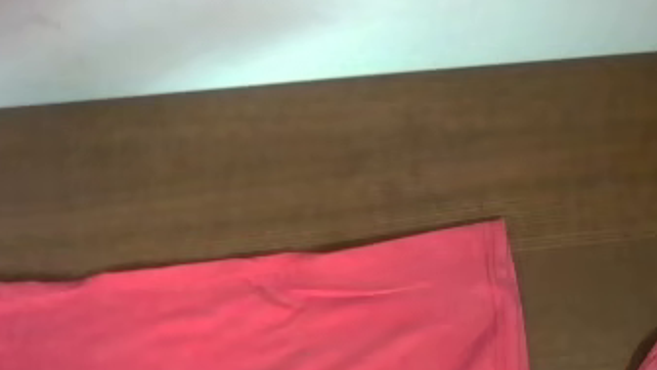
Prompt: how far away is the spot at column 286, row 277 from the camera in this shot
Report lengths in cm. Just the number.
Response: 44.3

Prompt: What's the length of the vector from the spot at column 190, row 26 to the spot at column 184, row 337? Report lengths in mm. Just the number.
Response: 204

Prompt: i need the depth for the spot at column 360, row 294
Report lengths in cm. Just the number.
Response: 43.0

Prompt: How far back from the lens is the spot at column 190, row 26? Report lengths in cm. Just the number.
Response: 43.1

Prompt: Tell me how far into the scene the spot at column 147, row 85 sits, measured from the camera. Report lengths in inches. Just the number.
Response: 19.5

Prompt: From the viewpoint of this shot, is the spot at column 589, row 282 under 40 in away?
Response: Yes

